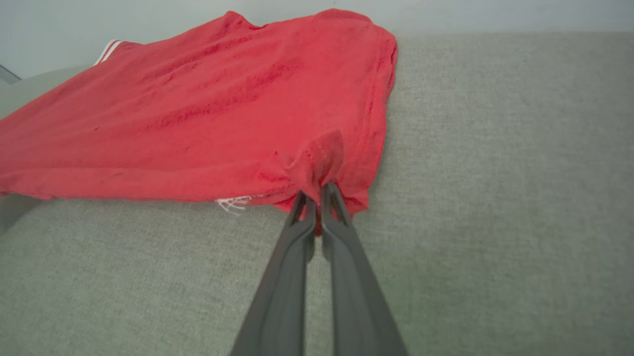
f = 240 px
Can you see the garment? Reply YES or NO. YES
Distance, the spot at [121, 155] to the spot at [243, 14]? (in millimetres) The spot at [121, 155] and the spot at [243, 14] sit about 332 mm from each other.
